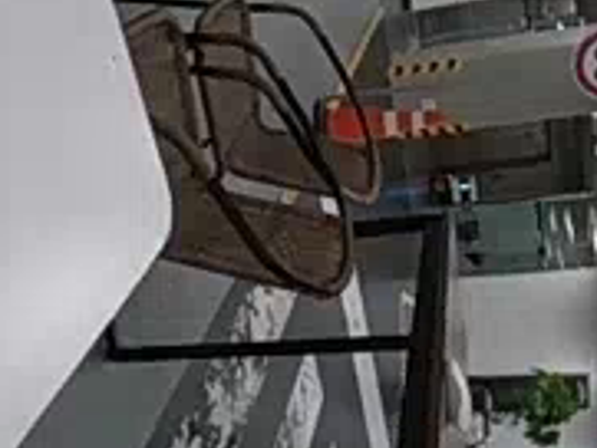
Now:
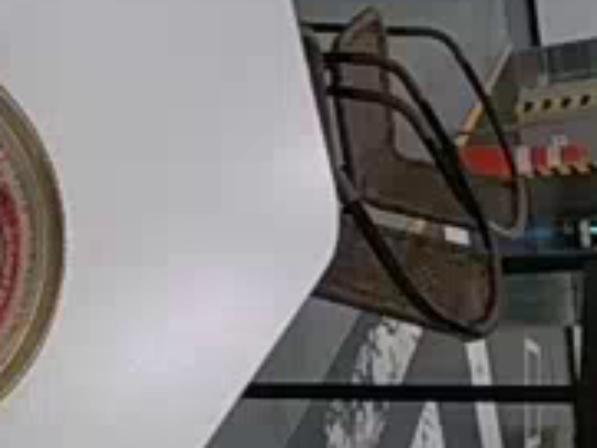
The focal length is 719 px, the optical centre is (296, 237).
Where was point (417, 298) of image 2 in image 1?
[272, 263]
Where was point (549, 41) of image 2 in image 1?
[419, 5]
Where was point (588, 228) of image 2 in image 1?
[459, 186]
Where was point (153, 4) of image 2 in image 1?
out of view
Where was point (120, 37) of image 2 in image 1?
out of view
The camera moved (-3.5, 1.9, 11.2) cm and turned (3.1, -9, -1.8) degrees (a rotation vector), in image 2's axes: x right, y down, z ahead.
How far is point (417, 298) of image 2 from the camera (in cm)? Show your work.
Match in image 1: (272, 263)
Lens distortion: small
Corrected for the turn = (272, 263) rotated by (-3.1, 9, 1.8) degrees = (384, 303)
Shift in x = 384 - 417 = -33 px
Pixels from centre = 384 - 296 = 88 px
Depth = (focal length · move right - pixels from centre · move ahead) / shift = (719 · (-3.5) - 88 · 11.2) / (-33) = (-2516.5 - 985.6) / (-33) = -3502.1 / (-33) = 106.1 cm
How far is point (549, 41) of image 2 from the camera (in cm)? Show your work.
Match in image 1: (419, 5)
Lens distortion: small
Corrected for the turn = (419, 5) rotated by (-3.1, 9, 1.8) degrees = (543, 45)
Shift in x = 543 - 549 = -6 px, too small to triangulate
Estimated depth ≈ 826.2 cm
